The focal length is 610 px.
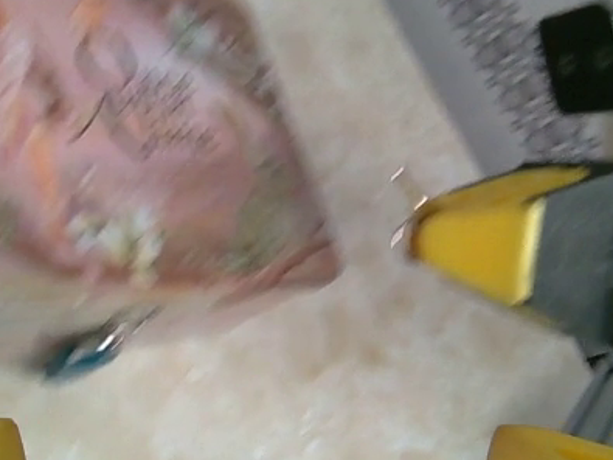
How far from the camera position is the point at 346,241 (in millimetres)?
473

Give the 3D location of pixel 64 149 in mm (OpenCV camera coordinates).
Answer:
(-90, -30, 221)

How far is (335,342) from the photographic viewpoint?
413 mm

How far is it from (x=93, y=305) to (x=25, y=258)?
2.7 centimetres

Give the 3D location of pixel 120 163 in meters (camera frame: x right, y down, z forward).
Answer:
(-0.074, -0.026, 0.237)

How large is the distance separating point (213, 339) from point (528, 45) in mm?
563

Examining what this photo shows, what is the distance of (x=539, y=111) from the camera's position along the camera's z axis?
0.73m

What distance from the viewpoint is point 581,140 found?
0.71m

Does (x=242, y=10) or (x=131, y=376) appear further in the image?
(x=242, y=10)

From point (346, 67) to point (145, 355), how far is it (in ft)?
1.27

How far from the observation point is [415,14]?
2.569 feet

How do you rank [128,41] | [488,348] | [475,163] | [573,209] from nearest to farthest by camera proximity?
[573,209] < [128,41] < [488,348] < [475,163]

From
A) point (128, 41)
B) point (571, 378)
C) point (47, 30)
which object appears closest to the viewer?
point (47, 30)

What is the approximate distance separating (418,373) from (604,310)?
0.26 meters

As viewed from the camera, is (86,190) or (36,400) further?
(36,400)

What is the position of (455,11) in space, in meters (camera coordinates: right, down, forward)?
(0.181, -0.266, 0.763)

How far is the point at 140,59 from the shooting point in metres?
0.27

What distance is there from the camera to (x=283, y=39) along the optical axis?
1.771 feet

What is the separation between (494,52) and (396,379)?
46.9 cm

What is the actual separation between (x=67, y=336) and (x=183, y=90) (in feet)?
0.41

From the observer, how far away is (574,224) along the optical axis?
205mm

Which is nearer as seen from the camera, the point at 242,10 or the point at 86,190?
the point at 86,190

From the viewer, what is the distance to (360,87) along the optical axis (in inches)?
23.75
